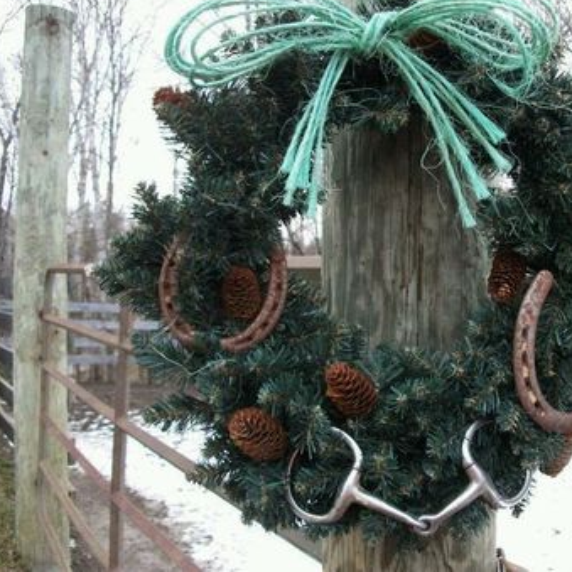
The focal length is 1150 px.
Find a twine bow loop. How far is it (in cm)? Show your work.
Location: (348, 37)
Edges: (166, 48), (534, 75)
Size in pixels = √((534 − 166)² + (75 − 48)²) = 369 px
True size ≈ 29.8 cm
Distance = focal length × true size ÷ size in pixels = 1150 × 29.8 ÷ 369 = 92.9 cm
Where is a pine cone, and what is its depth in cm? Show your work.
Location: (257, 434)
Edges: (232, 415), (282, 454)
Size in pixels = √((282 − 232)² + (454 − 415)²) = 63 px
True size ≈ 5.1 cm
Distance = focal length × true size ÷ size in pixels = 1150 × 5.1 ÷ 63 = 93.1 cm
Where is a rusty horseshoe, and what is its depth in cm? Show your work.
Location: (530, 366)
Edges: (547, 270), (567, 432)
Size in pixels = √((567 − 547)² + (432 − 270)²) = 163 px
True size ≈ 12.7 cm
Distance = focal length × true size ÷ size in pixels = 1150 × 12.7 ÷ 163 = 89.6 cm
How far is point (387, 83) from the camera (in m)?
0.973
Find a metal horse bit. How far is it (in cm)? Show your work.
Location: (400, 515)
Edges: (287, 496), (528, 486)
Size in pixels = √((528 − 287)² + (496 − 486)²) = 241 px
True size ≈ 19.0 cm
Distance = focal length × true size ÷ size in pixels = 1150 × 19.0 ÷ 241 = 90.7 cm
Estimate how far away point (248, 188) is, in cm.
97.9
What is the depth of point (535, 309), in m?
0.890
